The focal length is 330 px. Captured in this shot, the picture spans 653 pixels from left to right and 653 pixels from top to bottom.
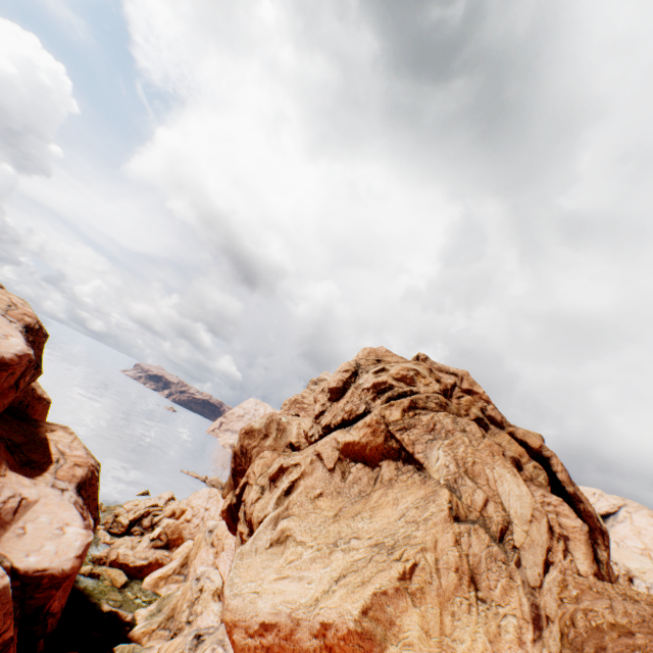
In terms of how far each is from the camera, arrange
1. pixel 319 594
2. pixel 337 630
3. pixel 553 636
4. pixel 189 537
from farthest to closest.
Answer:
pixel 189 537, pixel 553 636, pixel 319 594, pixel 337 630

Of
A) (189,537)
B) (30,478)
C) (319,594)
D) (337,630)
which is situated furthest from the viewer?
(189,537)

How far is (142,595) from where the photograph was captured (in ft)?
125

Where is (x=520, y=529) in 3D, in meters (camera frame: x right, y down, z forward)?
(13.35, 13.91, 22.42)

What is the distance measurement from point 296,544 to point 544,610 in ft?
50.6

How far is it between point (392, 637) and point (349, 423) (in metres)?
13.7

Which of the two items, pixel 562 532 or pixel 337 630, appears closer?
pixel 337 630

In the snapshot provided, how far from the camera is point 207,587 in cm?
3116

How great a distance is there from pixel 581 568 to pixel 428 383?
54.0ft

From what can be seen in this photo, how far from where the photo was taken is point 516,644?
17.1 m

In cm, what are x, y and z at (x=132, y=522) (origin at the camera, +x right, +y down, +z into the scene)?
(-2962, 2993, 4975)

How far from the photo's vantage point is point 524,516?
23141mm

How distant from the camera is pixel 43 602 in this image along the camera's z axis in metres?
20.2

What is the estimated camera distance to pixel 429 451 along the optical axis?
25016 mm

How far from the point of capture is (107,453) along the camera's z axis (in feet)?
258

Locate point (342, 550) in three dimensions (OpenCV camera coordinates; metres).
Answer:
(0.95, 13.39, 19.52)

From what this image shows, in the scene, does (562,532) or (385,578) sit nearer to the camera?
(385,578)

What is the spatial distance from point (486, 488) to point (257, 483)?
17.7m

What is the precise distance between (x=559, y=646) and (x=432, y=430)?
43.9 feet

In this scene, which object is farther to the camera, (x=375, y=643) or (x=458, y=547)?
(x=458, y=547)

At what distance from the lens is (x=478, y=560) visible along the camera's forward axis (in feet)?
64.2

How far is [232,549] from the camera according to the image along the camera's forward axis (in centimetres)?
3212

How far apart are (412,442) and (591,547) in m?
16.2
